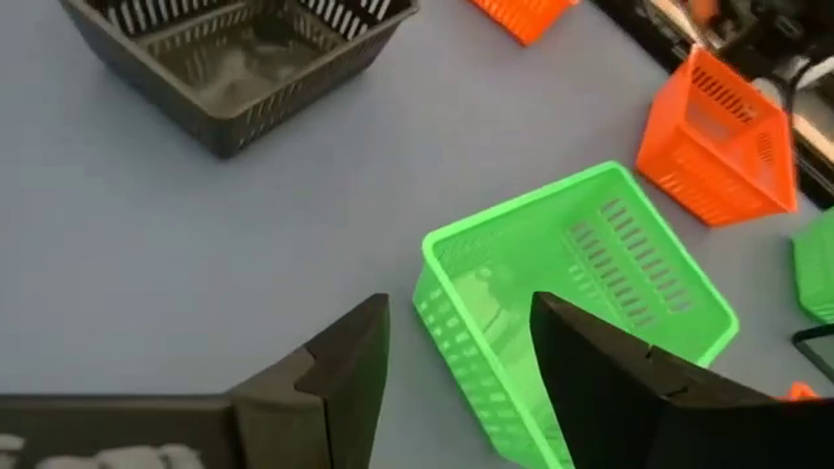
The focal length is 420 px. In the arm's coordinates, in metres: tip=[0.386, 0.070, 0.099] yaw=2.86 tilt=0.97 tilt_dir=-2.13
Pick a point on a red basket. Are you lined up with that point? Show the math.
Red basket: pixel (717, 155)
Spot straight below the gripper: (353, 393)
Error right in the picture ≈ 0.237 m
Error up in the picture ≈ 0.169 m
Picture right, in the arm's axes = (cos(yaw), sin(yaw)) = (cos(2.86), sin(2.86)) = (-0.961, 0.278)
Picture up, in the arm's axes = (-sin(yaw), cos(yaw)) = (-0.278, -0.961)
Move = error right × picture right + error up × picture up = 0.237 × (-0.961, 0.278) + 0.169 × (-0.278, -0.961) = (-0.275, -0.097) m
Goal = tip + move = (0.386, 0.070) + (-0.275, -0.097) = (0.111, -0.027) m
Length of the move = √((-0.275)² + (-0.097)²) = 0.292 m
Lined up (within 0.02 m)? 0.292 ≥ 0.02, so no
